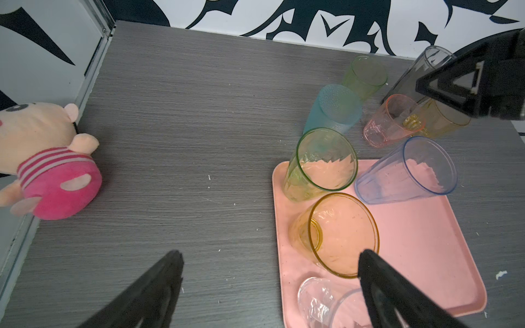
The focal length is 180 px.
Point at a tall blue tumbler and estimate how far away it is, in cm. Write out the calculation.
Pixel: (336, 111)
Opposite edges: (312, 106), (356, 122)
Size in the image = √((356 - 312)² + (122 - 106)²) = 47 px
True size ≈ 7.6 cm
Depth = focal length · true size / size in the image = 180 · 7.6 / 47 = 29.1 cm
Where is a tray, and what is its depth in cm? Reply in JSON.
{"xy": [423, 247], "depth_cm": 35.6}
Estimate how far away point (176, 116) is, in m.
0.383
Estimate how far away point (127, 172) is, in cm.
32.6
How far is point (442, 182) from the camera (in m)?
0.260
